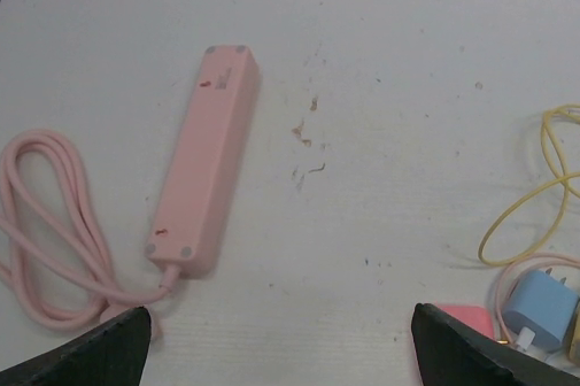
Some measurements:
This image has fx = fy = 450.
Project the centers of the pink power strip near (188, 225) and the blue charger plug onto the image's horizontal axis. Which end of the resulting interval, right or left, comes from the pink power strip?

Left.

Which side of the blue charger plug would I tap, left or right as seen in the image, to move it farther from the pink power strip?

Left.

